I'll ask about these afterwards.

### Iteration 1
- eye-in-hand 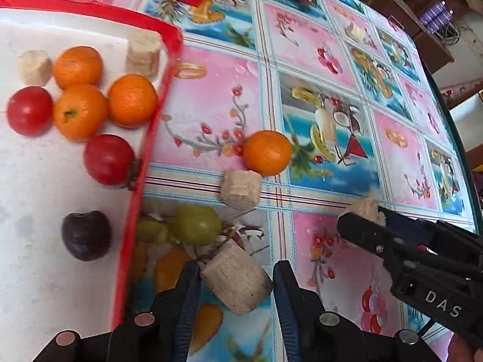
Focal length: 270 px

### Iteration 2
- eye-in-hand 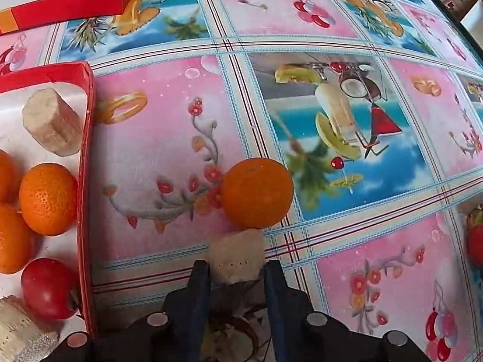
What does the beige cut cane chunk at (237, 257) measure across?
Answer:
Around 26 millimeters, I'd say.
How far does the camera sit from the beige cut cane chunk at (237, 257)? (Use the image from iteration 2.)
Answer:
I'd estimate 117 millimeters.
